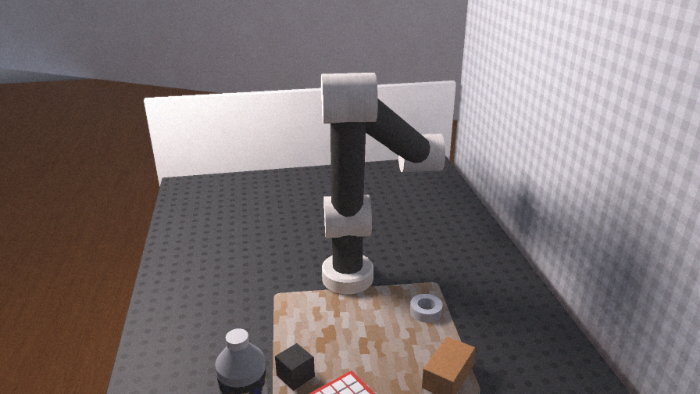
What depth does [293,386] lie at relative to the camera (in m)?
0.87

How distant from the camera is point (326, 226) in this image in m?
1.02

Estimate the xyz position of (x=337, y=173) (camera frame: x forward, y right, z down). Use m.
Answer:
(0.962, -0.022, -0.039)

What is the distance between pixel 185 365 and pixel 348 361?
0.26m

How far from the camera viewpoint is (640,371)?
894 mm

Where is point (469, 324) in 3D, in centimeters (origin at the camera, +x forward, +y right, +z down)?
(100.9, 21.0, 22.4)

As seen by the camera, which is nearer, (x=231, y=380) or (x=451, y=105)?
(x=231, y=380)

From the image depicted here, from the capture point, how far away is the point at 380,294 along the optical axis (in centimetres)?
108.2

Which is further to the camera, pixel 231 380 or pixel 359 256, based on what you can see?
pixel 359 256

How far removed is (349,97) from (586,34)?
0.43 meters

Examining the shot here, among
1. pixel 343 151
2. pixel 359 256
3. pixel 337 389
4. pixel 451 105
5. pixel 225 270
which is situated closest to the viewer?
pixel 337 389

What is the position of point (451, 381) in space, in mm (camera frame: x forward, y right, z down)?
(838, 148, 269)

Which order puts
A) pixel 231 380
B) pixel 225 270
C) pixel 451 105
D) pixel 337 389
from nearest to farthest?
pixel 231 380 → pixel 337 389 → pixel 225 270 → pixel 451 105

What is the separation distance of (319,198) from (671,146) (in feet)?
2.69

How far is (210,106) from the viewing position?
145.8 centimetres

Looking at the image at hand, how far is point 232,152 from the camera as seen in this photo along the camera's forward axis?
152.6 centimetres

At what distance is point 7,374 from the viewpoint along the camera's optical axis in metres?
1.94

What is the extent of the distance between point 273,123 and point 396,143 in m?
0.57

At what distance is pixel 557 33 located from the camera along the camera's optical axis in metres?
1.05

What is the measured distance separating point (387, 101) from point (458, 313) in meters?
0.69

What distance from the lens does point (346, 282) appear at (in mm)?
1064

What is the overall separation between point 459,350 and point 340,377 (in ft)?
0.62

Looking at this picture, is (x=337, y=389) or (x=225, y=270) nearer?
(x=337, y=389)
